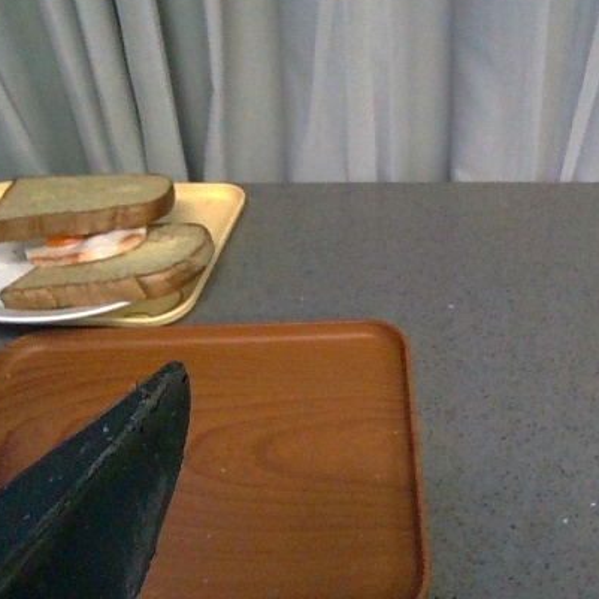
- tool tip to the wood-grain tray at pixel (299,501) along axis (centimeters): 15
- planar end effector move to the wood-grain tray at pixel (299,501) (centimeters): 6 to the left / 23 down
